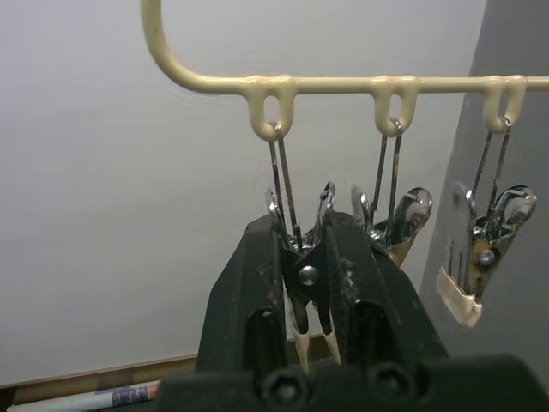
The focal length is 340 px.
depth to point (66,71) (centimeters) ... 64.5
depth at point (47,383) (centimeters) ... 88.1
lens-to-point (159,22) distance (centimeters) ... 8.9
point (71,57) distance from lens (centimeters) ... 63.7
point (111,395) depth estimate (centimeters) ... 87.5
